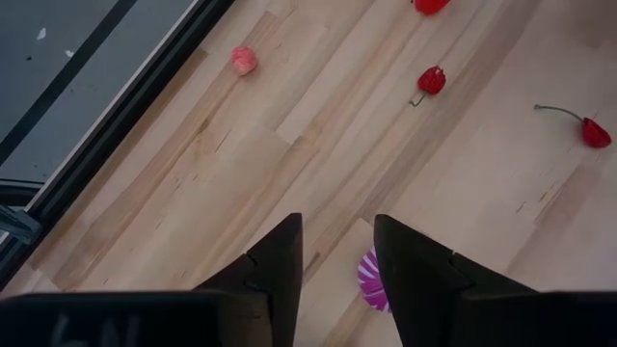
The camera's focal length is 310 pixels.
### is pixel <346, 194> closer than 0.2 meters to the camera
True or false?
false

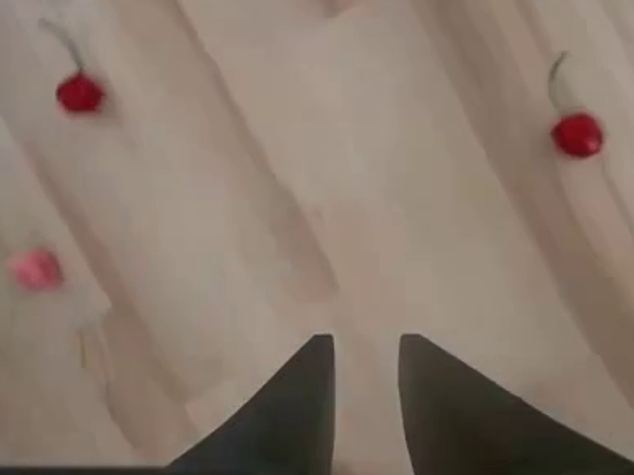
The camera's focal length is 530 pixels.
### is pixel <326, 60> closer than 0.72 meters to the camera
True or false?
true

